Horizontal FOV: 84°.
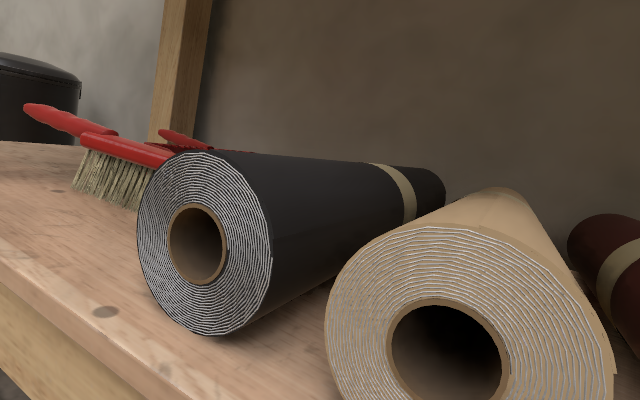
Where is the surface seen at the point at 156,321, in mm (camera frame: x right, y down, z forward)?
(-84, 62, 183)

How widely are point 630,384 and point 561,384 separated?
17.9 cm

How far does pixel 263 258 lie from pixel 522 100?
565mm

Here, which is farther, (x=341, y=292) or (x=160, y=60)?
(x=160, y=60)

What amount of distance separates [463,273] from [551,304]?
0.025m

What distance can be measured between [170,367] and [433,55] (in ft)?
2.061

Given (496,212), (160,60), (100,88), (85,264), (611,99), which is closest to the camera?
(496,212)

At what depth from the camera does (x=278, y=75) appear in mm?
776

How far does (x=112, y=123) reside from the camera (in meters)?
1.061

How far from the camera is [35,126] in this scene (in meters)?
0.860

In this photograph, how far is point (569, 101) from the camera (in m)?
0.536

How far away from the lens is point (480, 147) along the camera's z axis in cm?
59.7

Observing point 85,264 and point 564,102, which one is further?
point 564,102

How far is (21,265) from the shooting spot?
0.208 m

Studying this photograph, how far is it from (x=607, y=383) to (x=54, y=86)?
43.73 inches

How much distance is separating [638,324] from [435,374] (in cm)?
16.2

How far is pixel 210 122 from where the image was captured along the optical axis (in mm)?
877

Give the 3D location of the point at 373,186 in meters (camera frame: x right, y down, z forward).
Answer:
(0.042, -0.011, 0.282)

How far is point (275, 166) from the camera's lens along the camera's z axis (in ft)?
0.607

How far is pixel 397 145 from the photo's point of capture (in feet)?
2.173

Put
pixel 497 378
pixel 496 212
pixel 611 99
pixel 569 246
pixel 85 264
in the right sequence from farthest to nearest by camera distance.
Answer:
pixel 611 99 > pixel 569 246 > pixel 85 264 > pixel 496 212 > pixel 497 378

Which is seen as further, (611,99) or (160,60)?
(160,60)

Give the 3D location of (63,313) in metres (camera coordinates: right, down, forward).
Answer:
(-0.130, 0.057, 0.181)
